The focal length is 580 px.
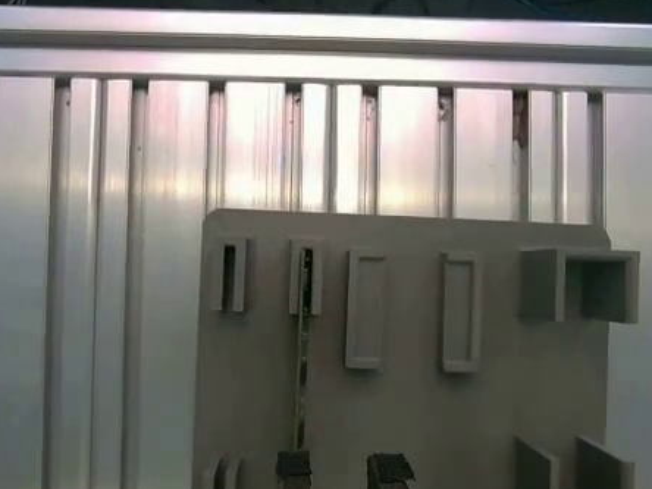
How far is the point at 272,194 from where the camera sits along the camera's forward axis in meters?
0.298

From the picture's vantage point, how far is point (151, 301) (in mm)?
292

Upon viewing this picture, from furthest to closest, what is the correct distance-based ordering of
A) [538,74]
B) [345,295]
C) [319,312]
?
[538,74] > [345,295] > [319,312]

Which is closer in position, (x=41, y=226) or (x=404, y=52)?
(x=41, y=226)

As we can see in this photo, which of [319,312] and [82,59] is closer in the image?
[319,312]

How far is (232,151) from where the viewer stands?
298 mm

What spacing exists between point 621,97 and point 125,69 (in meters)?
0.260

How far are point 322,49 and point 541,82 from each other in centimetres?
11.6

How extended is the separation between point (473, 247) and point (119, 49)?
209 mm

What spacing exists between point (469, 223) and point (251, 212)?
0.109 metres

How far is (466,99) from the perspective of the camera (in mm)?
307

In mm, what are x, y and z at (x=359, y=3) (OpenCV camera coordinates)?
(64, -472, 1145)

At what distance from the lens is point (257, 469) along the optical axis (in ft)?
0.932

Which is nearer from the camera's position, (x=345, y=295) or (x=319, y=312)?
(x=319, y=312)

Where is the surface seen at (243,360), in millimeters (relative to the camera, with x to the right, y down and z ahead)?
(-41, 57, 286)

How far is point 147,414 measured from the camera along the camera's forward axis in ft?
0.947

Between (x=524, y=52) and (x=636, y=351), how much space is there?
167 millimetres

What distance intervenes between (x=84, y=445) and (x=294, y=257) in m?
0.143

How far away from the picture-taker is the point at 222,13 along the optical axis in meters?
0.300

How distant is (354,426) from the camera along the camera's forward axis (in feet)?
0.946

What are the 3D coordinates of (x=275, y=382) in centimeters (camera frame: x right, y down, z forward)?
(-2.5, 6.8, 28.7)

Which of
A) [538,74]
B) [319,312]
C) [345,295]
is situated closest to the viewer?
[319,312]

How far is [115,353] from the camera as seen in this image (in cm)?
29.0
